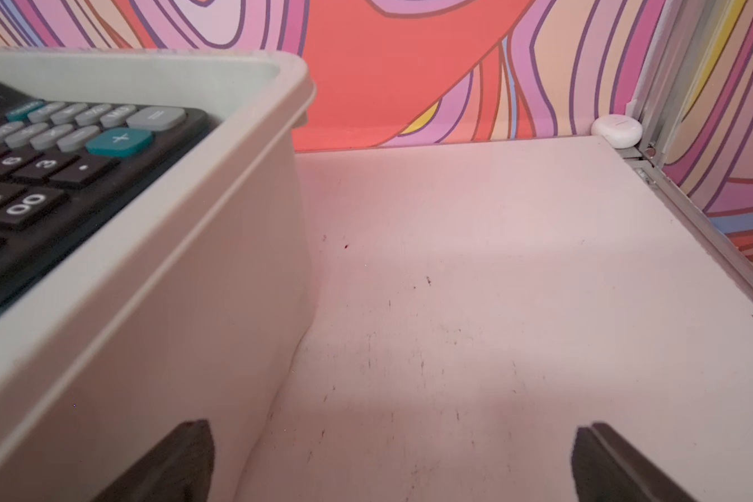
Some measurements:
The fingertips would draw even with the black calculator at 9,172 after a forward move of 70 mm.
With respect to the fingers, the black calculator at 9,172 is located on the left.
The up/down offset of the black calculator at 9,172 from the tool axis, in the tool frame, is 44 mm up.
